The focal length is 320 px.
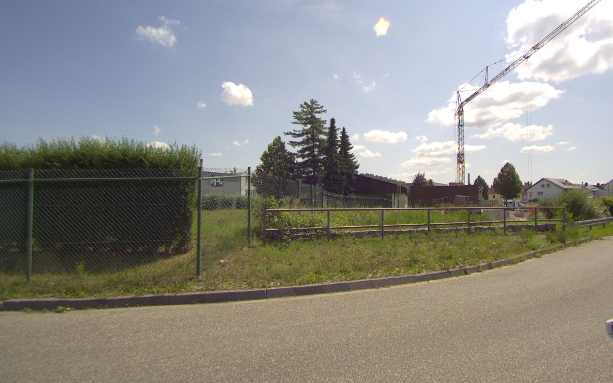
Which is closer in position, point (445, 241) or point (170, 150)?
point (170, 150)

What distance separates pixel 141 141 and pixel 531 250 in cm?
1127

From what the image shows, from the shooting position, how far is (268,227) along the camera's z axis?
8716 millimetres

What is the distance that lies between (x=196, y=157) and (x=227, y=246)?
2.26 meters

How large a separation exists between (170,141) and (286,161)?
45403 mm

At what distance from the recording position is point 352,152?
54.9 metres

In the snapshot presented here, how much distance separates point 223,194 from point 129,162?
30.5 meters

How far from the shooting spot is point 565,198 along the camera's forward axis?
20931 mm

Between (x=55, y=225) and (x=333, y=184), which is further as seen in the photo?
(x=333, y=184)

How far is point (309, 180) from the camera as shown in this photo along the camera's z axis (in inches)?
2219

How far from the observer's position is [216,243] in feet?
27.5

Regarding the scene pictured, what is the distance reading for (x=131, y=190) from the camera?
7.51 meters

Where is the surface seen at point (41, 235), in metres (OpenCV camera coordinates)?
(-6.30, 1.01, 7.71)

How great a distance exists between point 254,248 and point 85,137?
4583 mm

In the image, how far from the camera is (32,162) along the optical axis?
7.24m

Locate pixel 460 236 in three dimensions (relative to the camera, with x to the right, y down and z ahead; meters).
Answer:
(5.09, 1.43, 10.57)

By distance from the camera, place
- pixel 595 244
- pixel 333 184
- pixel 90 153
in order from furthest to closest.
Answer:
pixel 333 184
pixel 595 244
pixel 90 153

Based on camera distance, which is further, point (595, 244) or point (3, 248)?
point (595, 244)

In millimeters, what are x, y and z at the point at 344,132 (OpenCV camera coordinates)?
(6415, -9636, 54420)

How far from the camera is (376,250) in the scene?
332 inches

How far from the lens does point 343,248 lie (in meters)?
8.30

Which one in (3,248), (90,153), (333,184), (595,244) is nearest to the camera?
(90,153)

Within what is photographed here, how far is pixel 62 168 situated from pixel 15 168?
112cm
